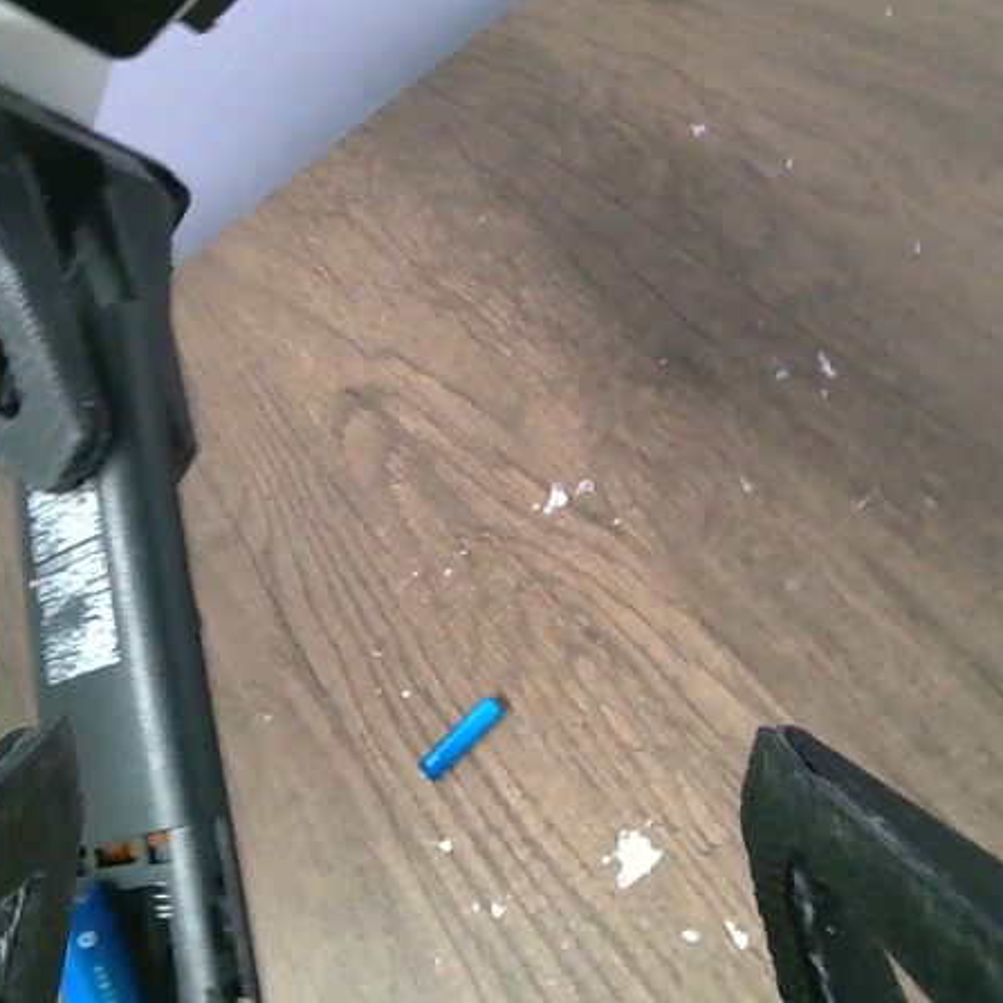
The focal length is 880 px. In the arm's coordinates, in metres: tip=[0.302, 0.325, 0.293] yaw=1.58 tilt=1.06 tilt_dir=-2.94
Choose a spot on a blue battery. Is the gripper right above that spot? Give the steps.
Blue battery: at (488, 712)
Where the gripper would land: (697, 963)
Gap right in the image ≈ -0.072 m
Gap up in the image ≈ 0.097 m
Image right, in the arm's axes = (cos(yaw), sin(yaw)) = (cos(1.58), sin(1.58)) = (-0.009, 1.000)
Image up, in the arm's axes = (-sin(yaw), cos(yaw)) = (-1.000, -0.009)
Move = gap right · image right + gap up · image up = -0.072 · (-0.009, 1.000) + 0.097 · (-1.000, -0.009) = (-0.096, -0.073) m
New position = tip + move = (0.302, 0.325) + (-0.096, -0.073) = (0.206, 0.252) m
Distance to move = √((-0.096)² + (-0.073)²) = 0.121 m
Lined up (within 0.02 m)? 0.121 ≥ 0.02, so no
